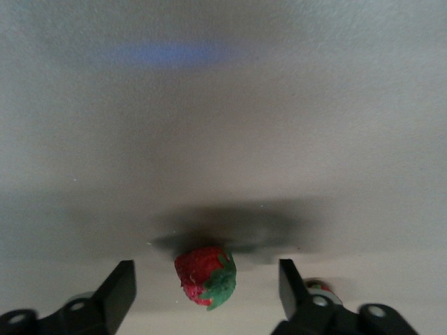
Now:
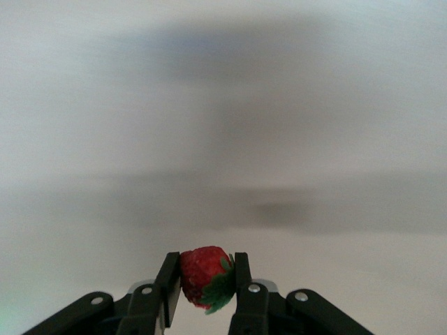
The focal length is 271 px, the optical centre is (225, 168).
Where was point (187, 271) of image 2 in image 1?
moved
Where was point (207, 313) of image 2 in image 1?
moved
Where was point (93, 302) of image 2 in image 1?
on the gripper
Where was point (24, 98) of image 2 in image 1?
out of view
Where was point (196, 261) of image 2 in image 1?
moved
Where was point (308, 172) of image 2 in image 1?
[6, 111]
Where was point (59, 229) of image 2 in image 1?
out of view
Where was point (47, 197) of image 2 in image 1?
out of view
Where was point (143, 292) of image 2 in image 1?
on the gripper
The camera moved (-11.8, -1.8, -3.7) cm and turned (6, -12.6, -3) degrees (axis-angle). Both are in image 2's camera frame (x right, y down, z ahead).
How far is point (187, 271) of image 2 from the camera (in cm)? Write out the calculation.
In image 1: it moved, so can't triangulate
Depth: about 13.6 cm
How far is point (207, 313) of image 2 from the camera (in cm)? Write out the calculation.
In image 1: it moved, so can't triangulate
Depth: about 13.9 cm
